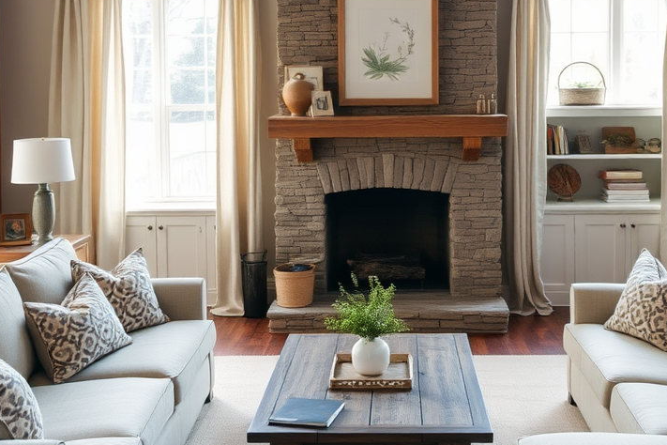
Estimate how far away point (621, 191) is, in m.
7.000
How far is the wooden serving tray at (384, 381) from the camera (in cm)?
384.6
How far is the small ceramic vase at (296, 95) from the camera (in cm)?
634.8
